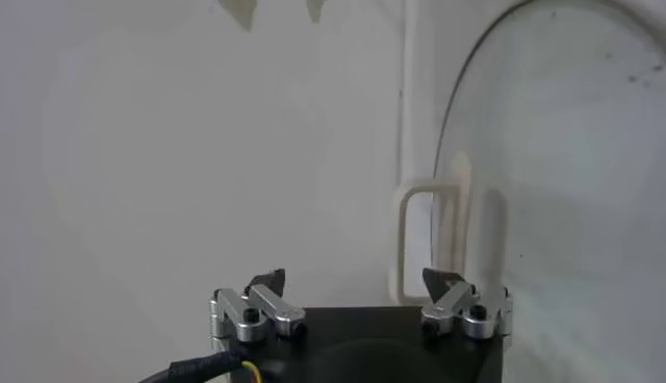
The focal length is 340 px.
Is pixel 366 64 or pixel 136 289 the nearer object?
pixel 366 64

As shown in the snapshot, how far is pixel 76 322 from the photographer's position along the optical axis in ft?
2.182

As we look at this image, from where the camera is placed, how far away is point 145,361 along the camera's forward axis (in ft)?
2.218

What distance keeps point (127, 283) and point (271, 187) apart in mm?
338

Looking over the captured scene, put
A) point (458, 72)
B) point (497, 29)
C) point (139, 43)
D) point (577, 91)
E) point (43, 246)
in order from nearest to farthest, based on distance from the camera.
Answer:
point (577, 91)
point (497, 29)
point (458, 72)
point (139, 43)
point (43, 246)

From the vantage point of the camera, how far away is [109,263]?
642mm

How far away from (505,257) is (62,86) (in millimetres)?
725

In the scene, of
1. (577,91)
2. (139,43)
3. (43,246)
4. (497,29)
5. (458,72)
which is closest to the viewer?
(577,91)

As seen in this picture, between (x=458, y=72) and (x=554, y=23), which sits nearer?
(x=554, y=23)

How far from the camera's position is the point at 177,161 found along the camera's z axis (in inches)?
23.77

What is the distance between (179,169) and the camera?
1.988 feet

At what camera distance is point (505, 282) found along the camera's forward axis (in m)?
0.231

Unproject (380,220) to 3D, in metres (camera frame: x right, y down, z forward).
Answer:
(0.079, 0.045, 0.615)

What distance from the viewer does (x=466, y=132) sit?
291 millimetres

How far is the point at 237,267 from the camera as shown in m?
0.636

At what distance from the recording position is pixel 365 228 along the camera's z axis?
0.618m

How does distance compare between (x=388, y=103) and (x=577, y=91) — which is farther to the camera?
(x=388, y=103)

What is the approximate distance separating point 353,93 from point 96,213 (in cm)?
51.8

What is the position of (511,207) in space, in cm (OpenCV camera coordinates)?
(11.5, 0.8, 22.3)

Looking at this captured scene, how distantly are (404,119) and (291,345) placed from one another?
476 mm

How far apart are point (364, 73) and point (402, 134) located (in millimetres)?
121

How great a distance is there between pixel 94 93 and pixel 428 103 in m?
0.562

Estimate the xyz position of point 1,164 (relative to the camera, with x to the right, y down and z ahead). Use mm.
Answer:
(-606, -54, 614)
